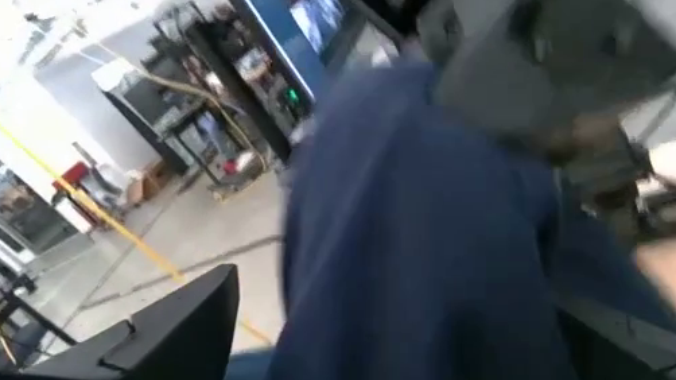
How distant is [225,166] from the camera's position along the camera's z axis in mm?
4774

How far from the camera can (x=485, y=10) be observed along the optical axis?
0.338 ft

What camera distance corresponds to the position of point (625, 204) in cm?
53.8

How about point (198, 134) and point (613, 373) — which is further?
point (198, 134)

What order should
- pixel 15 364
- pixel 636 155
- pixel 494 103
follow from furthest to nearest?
1. pixel 15 364
2. pixel 636 155
3. pixel 494 103

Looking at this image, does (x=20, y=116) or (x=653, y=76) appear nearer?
(x=653, y=76)

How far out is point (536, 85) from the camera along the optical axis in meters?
0.100

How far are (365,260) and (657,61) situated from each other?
9.1 cm

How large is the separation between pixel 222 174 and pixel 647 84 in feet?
16.089

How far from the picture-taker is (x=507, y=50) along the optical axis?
98 millimetres

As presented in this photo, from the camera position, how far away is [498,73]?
3.79 inches

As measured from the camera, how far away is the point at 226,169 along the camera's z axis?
15.613ft

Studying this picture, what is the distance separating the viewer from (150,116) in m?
4.471

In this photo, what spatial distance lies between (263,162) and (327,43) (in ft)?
12.023

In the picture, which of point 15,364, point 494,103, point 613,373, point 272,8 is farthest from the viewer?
point 15,364

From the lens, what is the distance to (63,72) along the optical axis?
500.5 cm

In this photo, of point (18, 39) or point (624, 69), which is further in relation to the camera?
point (18, 39)

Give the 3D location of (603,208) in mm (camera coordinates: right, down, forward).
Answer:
(324, 23, 545)

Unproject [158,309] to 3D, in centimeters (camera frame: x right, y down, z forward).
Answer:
(-3.3, 2.2, 7.7)

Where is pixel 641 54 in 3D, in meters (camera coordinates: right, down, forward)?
(0.074, -0.033, 0.110)

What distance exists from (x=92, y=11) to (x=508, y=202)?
5804mm

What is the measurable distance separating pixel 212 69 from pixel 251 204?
3107 millimetres

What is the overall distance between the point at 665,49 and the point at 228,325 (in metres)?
0.124
